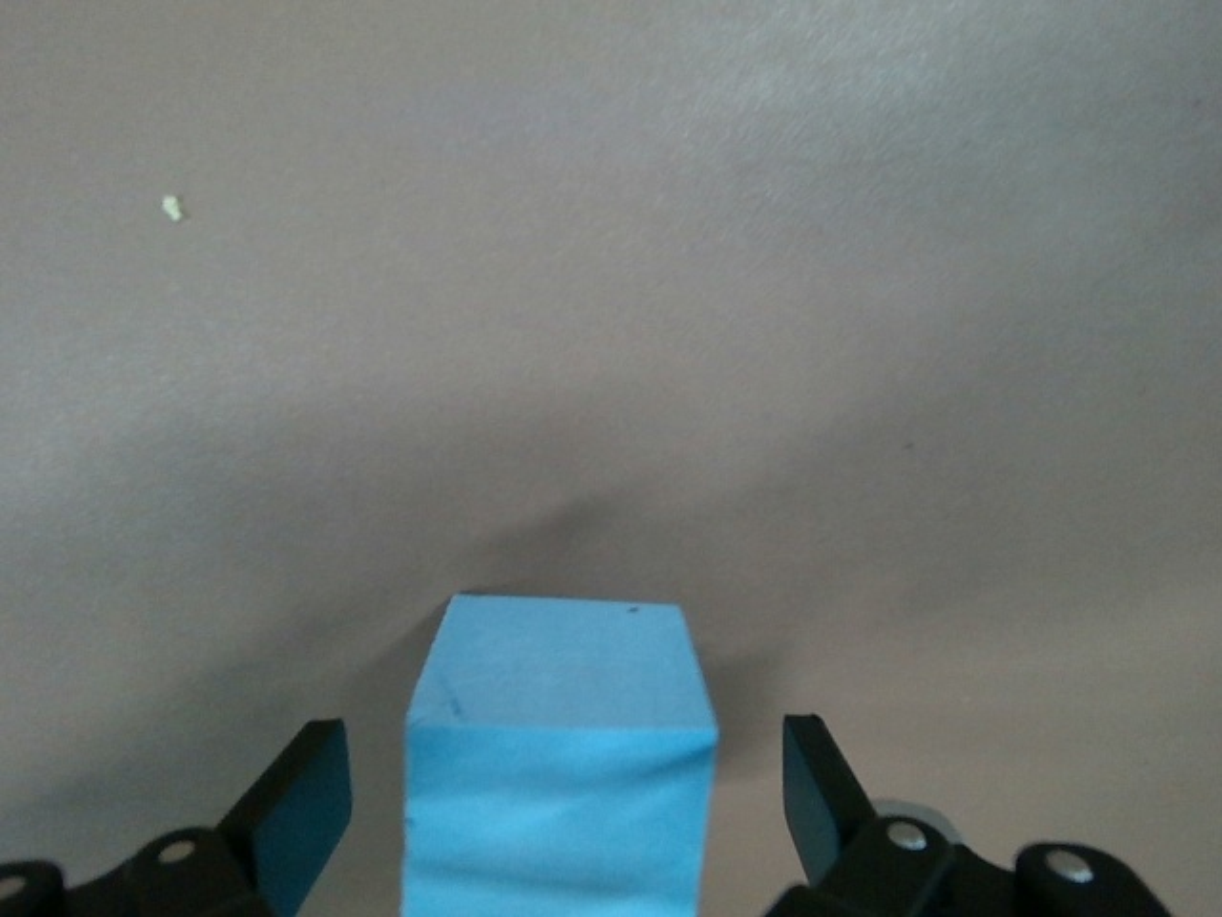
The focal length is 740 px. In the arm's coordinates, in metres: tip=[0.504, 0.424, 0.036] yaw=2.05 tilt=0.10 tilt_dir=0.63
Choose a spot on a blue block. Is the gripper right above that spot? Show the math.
Blue block: at (562, 726)
Going straight down, the gripper lands at: (567, 730)
Offset right in the image ≈ 0.000 m
Offset up in the image ≈ 0.016 m
Image right, in the arm's axes = (cos(yaw), sin(yaw)) = (cos(2.05), sin(2.05)) = (-0.461, 0.887)
Image up, in the arm's axes = (-sin(yaw), cos(yaw)) = (-0.887, -0.461)
Move = offset right * image right + offset up * image up = 0.000 * (-0.461, 0.887) + 0.016 * (-0.887, -0.461) = (-0.014, -0.007) m
New position = tip + move = (0.504, 0.424) + (-0.014, -0.007) = (0.490, 0.417) m
Distance to move = sqrt((-0.014)^2 + (-0.007)^2) = 0.016 m
Lined up (within 0.02 m)? 0.016 < 0.02, so yes
